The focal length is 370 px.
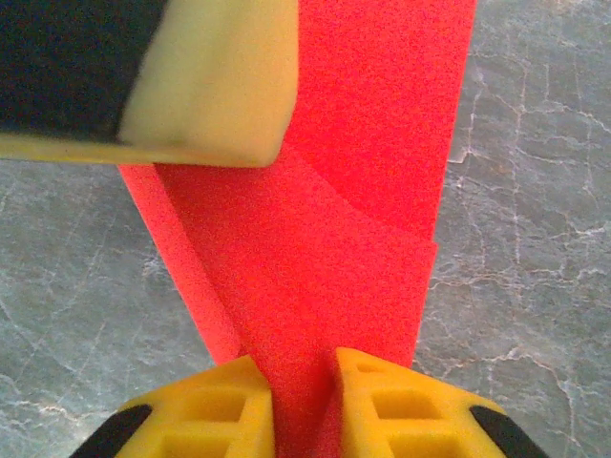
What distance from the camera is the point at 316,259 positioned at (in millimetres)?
98

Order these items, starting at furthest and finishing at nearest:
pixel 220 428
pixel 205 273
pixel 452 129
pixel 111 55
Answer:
pixel 452 129 > pixel 205 273 > pixel 220 428 > pixel 111 55

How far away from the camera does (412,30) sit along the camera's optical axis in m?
0.116

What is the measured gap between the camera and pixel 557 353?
101 millimetres

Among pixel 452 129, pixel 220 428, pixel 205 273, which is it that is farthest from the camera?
pixel 452 129

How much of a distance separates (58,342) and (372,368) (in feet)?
0.283

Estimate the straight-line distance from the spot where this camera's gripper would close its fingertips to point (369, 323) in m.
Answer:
0.019

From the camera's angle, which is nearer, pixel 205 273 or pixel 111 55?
pixel 111 55

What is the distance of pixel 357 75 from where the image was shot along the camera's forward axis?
0.112 m

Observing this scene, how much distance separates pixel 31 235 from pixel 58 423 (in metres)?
0.053

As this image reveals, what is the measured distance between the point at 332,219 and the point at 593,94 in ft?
0.314

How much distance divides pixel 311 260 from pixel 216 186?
0.101 ft

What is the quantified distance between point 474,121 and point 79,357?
0.135 m

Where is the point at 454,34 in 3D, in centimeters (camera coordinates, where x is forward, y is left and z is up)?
(12.1, -4.8, 6.3)

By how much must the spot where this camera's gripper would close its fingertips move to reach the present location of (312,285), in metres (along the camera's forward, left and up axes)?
(0.003, 0.000, 0.020)

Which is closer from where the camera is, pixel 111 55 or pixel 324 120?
pixel 111 55

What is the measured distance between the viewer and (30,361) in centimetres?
10.1

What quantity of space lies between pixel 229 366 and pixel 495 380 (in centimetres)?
7.2

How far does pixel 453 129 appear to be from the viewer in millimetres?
117

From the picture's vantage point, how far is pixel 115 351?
10.2cm

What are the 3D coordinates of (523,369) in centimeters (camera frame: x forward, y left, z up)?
(10.0, -5.8, -3.9)

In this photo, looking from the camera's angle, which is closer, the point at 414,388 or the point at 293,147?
the point at 414,388

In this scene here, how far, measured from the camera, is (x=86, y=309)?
0.343 ft

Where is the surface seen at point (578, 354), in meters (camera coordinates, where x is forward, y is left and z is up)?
(0.101, -0.074, -0.035)

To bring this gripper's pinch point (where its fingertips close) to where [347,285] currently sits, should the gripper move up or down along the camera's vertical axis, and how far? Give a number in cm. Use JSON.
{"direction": "up", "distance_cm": 1.9}

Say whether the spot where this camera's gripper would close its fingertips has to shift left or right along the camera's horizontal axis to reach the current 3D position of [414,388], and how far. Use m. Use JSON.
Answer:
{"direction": "right", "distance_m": 0.020}

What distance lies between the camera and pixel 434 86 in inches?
4.53
